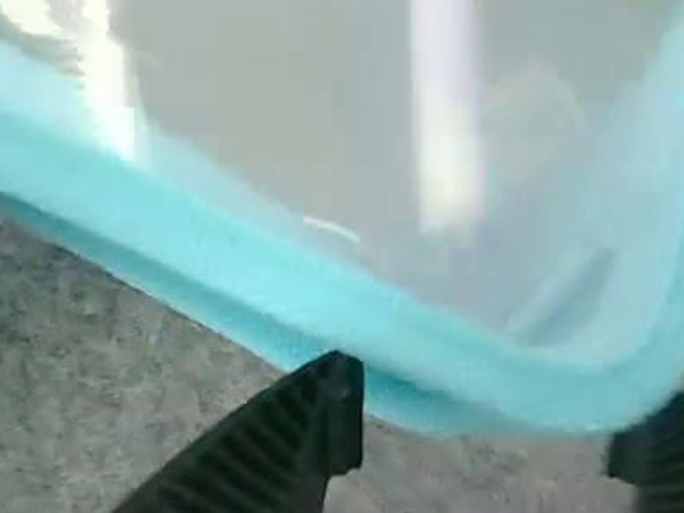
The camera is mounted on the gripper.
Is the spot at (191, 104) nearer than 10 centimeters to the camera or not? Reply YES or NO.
NO.
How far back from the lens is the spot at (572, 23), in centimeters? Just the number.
20.6
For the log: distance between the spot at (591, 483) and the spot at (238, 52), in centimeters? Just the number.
17.3
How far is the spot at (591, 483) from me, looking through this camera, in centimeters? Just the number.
25.5
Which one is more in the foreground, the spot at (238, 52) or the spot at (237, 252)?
spot at (237, 252)
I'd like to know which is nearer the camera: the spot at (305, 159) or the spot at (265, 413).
spot at (265, 413)
